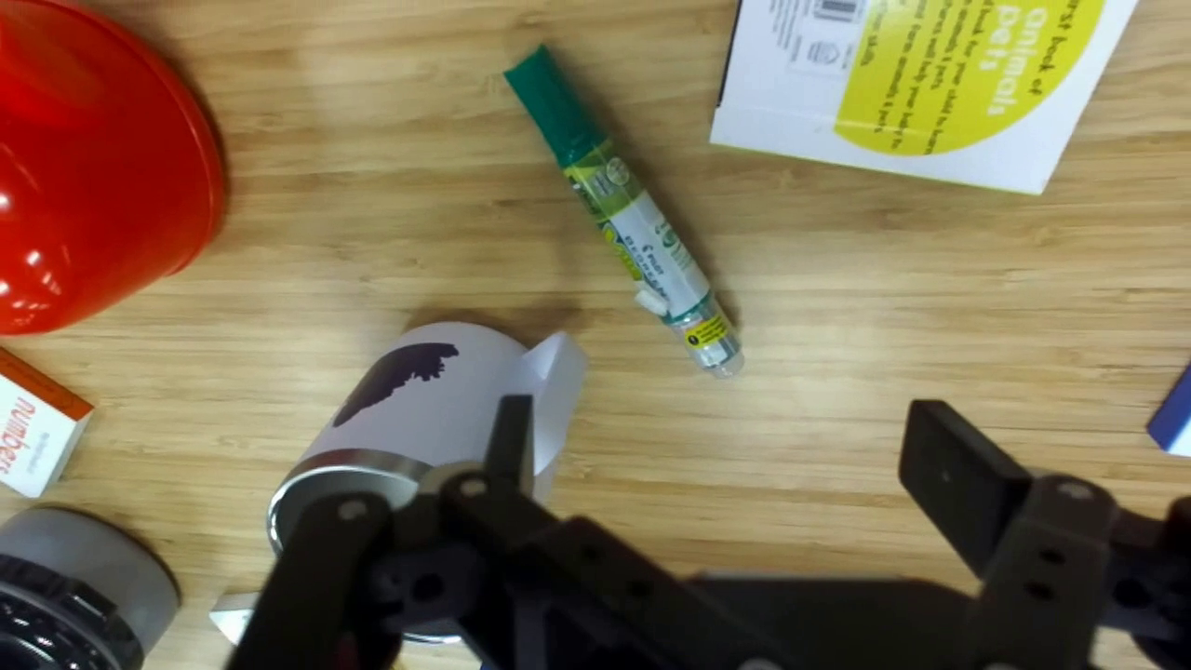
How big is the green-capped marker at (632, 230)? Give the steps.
True size ≈ 13.6 cm
Edges: (520, 61), (729, 375)
Size in the image = √((729 − 520)² + (375 − 61)²) = 377 px
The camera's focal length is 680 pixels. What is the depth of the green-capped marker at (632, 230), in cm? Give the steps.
Depth = focal length × true size / size in the image = 680 × 13.6 / 377 = 24.5 cm
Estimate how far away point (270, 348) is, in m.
0.326
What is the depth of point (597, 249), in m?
0.267
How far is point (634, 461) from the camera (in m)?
0.328
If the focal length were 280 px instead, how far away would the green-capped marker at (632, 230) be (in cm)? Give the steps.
Depth = focal length × true size / size in the image = 280 × 13.6 / 377 = 10.1 cm
